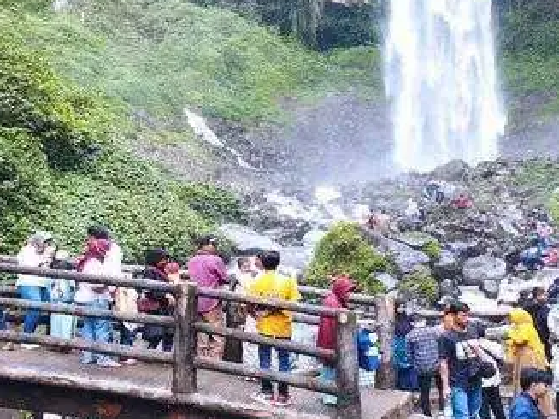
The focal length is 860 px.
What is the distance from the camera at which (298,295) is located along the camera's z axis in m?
7.60

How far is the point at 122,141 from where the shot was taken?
24155 mm

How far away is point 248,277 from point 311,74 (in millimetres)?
36428

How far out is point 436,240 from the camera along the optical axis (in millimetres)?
20754

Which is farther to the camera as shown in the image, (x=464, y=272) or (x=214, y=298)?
(x=464, y=272)

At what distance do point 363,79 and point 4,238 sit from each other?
33366 mm

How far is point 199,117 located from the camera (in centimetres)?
3671

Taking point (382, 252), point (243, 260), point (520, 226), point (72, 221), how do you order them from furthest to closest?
point (520, 226)
point (382, 252)
point (72, 221)
point (243, 260)

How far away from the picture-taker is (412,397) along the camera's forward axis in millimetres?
7720

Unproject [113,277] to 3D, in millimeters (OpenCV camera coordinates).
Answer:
(-1315, 536, 6946)

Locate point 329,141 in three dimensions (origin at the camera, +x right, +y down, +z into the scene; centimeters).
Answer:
(236, -326, 4076)

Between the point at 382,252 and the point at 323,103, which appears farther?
the point at 323,103

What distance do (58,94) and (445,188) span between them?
46.4 ft

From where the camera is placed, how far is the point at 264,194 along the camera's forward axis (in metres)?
28.4

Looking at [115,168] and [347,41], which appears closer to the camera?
[115,168]

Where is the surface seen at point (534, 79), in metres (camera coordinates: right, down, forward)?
(12.92, -6.59, 43.01)

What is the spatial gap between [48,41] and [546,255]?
19.8 m

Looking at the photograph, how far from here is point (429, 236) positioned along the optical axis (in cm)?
2097

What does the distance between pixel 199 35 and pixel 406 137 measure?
11.2m

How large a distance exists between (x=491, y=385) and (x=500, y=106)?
121 ft

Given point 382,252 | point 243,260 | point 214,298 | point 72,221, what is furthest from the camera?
point 382,252

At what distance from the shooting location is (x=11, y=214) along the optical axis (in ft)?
45.0

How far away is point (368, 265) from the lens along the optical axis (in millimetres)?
15658
